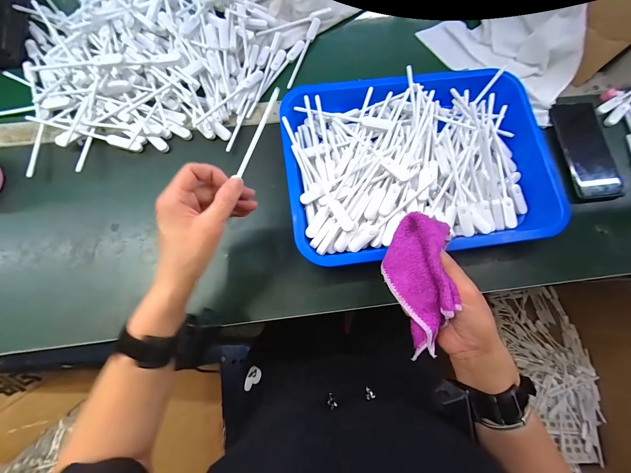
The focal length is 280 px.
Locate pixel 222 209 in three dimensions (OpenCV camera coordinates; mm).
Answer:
(-92, -27, 280)

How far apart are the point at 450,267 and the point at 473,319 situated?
5.5 cm

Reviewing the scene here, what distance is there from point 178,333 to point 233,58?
16.56 inches

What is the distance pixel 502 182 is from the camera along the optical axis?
0.412 meters

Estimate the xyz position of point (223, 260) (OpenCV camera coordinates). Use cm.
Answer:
(-12.9, 3.4, 39.7)

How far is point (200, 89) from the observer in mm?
445

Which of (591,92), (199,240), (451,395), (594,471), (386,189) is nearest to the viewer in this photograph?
(199,240)

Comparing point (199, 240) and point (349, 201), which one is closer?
point (199, 240)

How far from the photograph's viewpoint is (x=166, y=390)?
32.2cm

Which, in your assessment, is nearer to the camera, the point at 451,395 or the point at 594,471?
the point at 451,395

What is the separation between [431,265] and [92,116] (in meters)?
0.510

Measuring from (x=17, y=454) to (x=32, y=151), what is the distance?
0.431 meters

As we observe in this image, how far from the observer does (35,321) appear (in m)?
0.378

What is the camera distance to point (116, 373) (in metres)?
0.279

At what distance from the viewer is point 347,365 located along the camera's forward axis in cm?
46.6

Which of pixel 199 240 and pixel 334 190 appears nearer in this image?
pixel 199 240

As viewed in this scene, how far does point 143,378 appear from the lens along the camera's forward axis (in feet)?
0.957

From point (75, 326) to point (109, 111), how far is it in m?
0.314

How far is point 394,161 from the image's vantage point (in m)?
0.386

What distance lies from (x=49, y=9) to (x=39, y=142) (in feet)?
0.911

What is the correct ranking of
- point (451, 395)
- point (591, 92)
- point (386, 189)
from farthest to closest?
1. point (591, 92)
2. point (386, 189)
3. point (451, 395)

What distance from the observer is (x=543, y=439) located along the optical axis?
1.005 feet

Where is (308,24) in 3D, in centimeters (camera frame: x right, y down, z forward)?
(-1.3, -37.0, 49.5)
